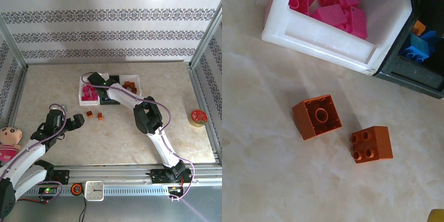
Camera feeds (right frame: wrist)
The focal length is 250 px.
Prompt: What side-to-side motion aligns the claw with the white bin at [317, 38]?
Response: 12 mm to the right, more or less.

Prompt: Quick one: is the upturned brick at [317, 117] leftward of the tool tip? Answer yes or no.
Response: no

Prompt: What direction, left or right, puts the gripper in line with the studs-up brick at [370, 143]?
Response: Looks like right.

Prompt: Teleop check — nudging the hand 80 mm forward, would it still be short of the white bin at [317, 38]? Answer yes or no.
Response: yes

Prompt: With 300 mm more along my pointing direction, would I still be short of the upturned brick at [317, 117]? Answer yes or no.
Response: no

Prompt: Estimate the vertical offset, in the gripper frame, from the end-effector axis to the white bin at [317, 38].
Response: That's 50 mm up, gripper frame.

